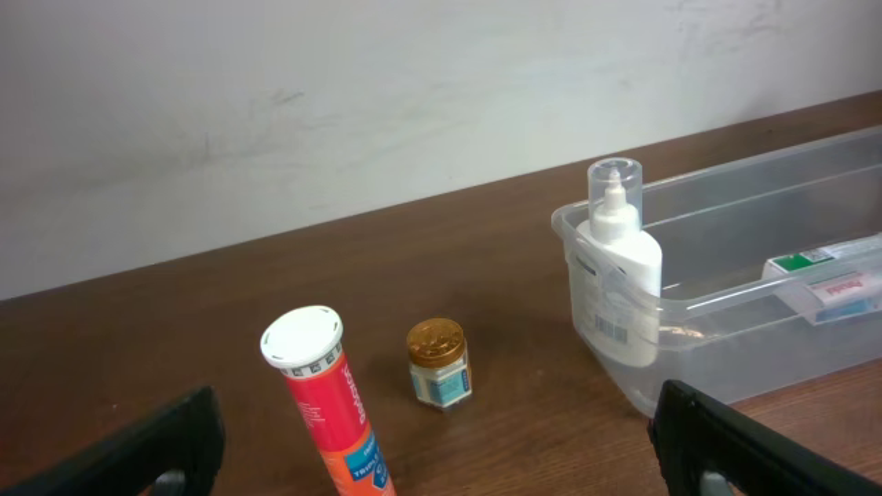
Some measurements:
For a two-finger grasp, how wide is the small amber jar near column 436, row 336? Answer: about 39 millimetres
